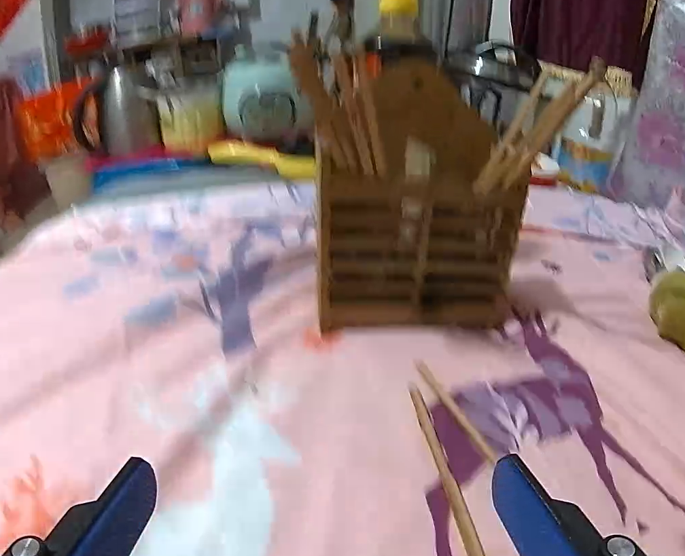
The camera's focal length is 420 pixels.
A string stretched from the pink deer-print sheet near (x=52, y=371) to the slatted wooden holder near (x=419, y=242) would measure twenty-eight centimetres.
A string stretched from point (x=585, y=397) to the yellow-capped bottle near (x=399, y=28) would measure thirty-three centimetres.
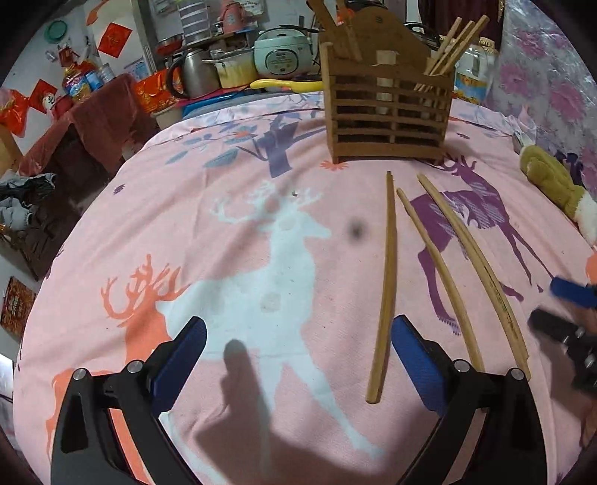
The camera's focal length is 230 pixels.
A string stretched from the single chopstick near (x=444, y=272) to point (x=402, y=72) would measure twenty centimetres.
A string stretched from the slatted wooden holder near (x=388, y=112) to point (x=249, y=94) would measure sixty-four centimetres.
